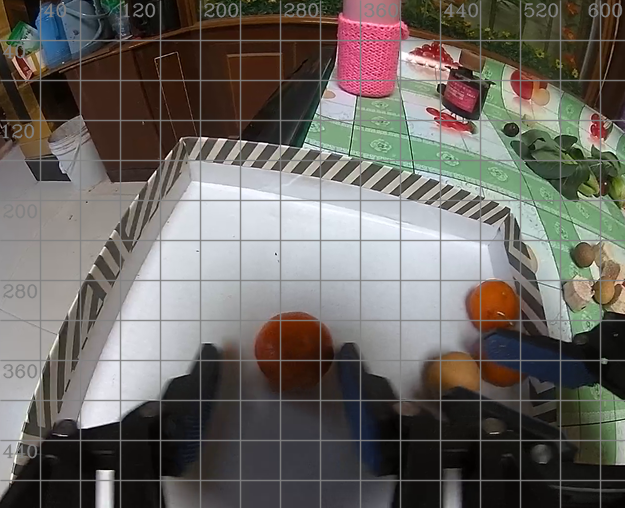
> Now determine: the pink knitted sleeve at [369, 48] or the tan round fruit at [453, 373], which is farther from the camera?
The pink knitted sleeve.
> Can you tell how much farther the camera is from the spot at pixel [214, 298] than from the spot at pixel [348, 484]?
Roughly 4.5 centimetres.
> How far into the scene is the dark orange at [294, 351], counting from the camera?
Roughly 10.9 centimetres.
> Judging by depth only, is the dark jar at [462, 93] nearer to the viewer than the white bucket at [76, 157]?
Yes.
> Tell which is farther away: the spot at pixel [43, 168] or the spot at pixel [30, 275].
The spot at pixel [43, 168].
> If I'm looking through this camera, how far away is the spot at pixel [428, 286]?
Roughly 16.6 centimetres.
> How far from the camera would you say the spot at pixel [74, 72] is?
Roughly 82.0 centimetres.
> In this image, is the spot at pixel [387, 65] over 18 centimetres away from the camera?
Yes.
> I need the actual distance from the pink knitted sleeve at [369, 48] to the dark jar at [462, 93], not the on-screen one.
Roughly 13.1 centimetres.
